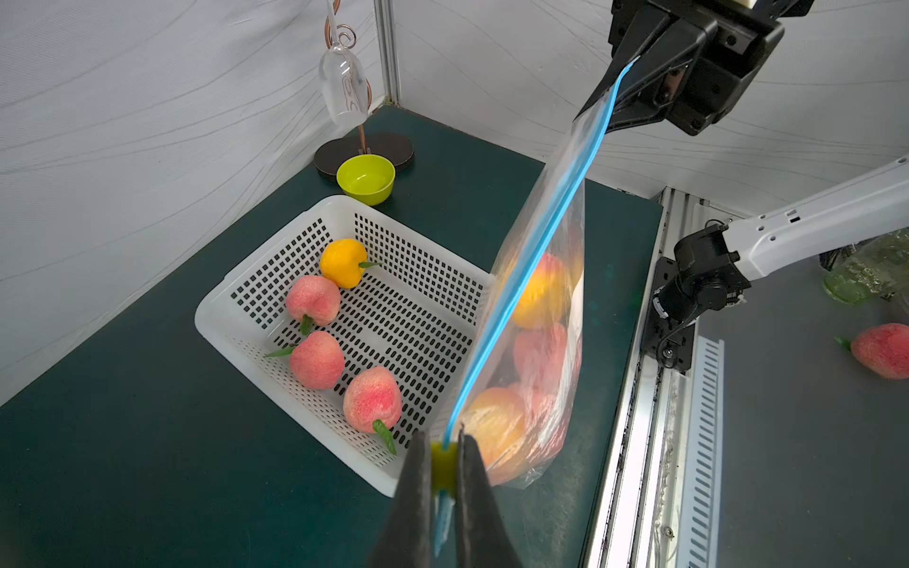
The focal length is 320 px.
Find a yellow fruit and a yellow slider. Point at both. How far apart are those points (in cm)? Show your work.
Yellow fruit: pixel (344, 262), depth ~ 48.7 cm
Yellow slider: pixel (442, 466), depth ~ 8.4 cm
Gap in the image plane ~ 17.1 cm
Depth gap = 48.7 - 8.4 = 40.3 cm
Total distance = sqrt(gap in the image plane**2 + depth gap**2) = sqrt(17.1**2 + 40.3**2) = 43.8 cm
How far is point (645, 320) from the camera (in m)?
0.525
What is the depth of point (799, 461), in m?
0.419
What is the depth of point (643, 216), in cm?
65.7
